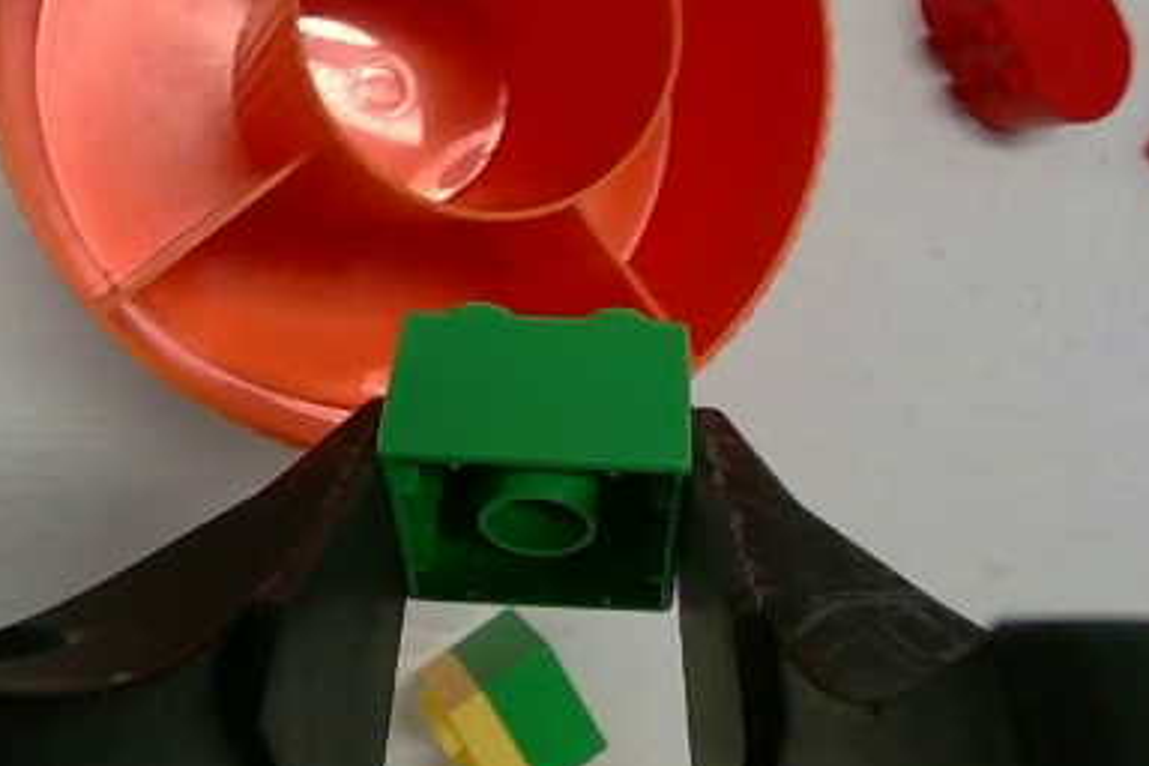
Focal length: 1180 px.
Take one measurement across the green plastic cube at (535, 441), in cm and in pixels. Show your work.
Real size ≈ 3.6 cm
Edges: (528, 601), (541, 317)
Apparent size = √((541 - 528)² + (601 - 317)²) = 284 px
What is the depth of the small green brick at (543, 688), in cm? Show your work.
Real size ≈ 1.9 cm
Edges: (500, 717), (567, 673)
Apparent size = √((567 - 500)² + (717 - 673)²) = 80 px
Depth = focal length × real size / apparent size = 1180 × 1.9 / 80 = 28.0 cm
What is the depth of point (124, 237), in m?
0.24
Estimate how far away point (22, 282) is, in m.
0.26
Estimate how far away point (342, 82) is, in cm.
26.2
